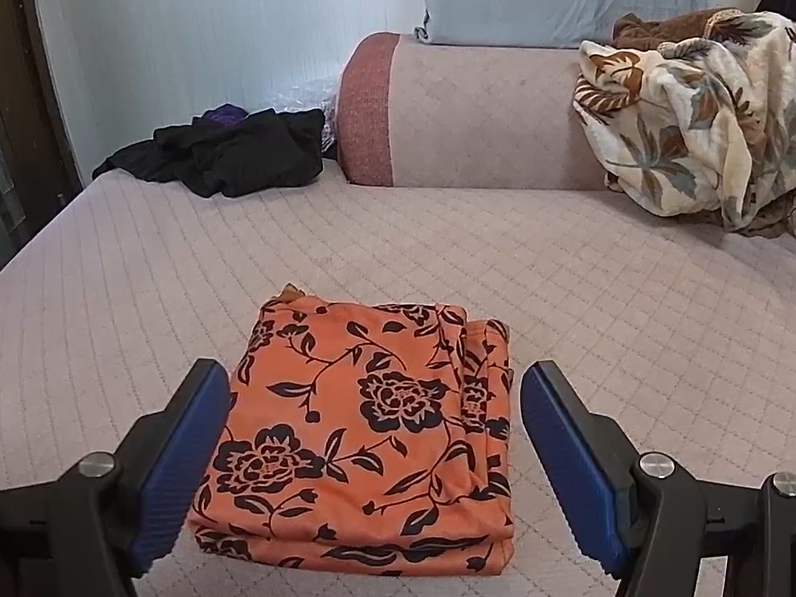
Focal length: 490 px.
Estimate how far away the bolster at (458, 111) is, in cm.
85.6
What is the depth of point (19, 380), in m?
0.46
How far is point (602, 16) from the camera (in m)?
0.80
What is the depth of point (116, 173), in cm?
93.7
